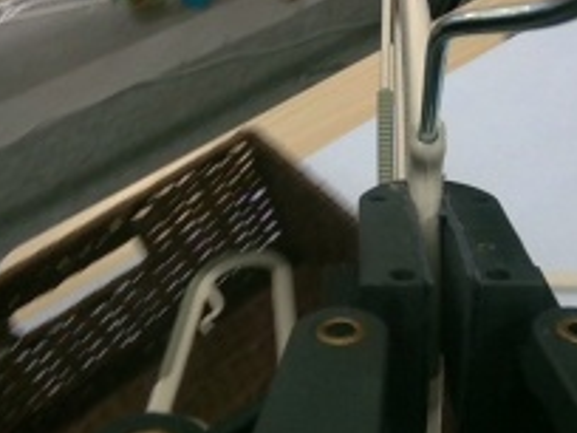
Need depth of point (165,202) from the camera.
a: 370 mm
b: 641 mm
a: 370 mm
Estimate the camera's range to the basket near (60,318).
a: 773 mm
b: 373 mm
b: 373 mm
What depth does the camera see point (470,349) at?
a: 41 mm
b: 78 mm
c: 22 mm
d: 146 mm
b: 78 mm
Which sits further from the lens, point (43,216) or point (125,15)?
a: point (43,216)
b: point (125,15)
b: point (125,15)
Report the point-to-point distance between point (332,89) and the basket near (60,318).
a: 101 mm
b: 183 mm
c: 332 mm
c: 332 mm
